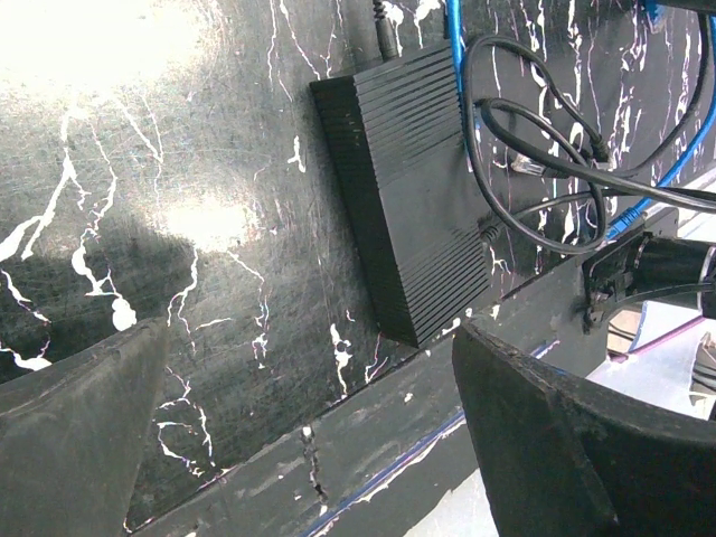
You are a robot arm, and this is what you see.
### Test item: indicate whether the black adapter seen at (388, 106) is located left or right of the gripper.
For the black adapter seen at (388, 106), it's right.

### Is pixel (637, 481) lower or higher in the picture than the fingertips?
In the picture, pixel (637, 481) appears lower than the fingertips.

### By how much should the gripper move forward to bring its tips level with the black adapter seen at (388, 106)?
Approximately 109 mm.

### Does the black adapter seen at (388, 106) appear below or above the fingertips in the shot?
In the shot, the black adapter seen at (388, 106) is above the fingertips.

